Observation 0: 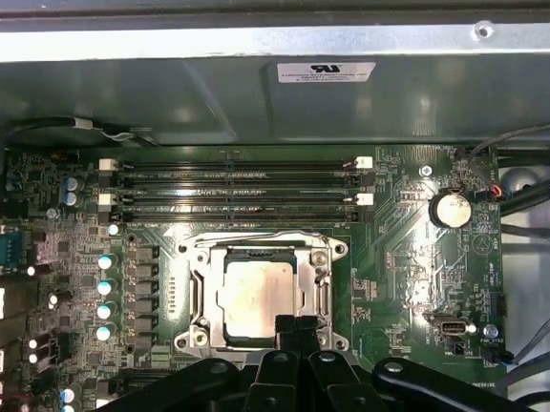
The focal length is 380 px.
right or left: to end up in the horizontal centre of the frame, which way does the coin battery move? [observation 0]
Left.
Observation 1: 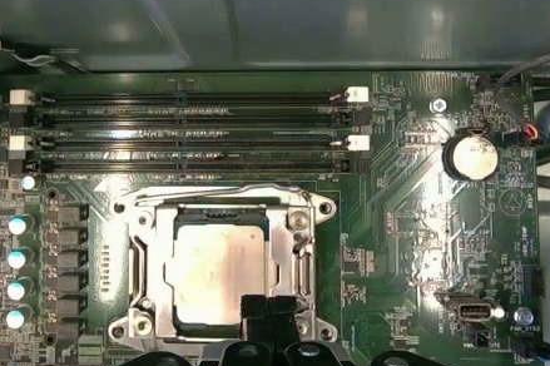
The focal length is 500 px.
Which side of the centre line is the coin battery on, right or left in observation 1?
Right.
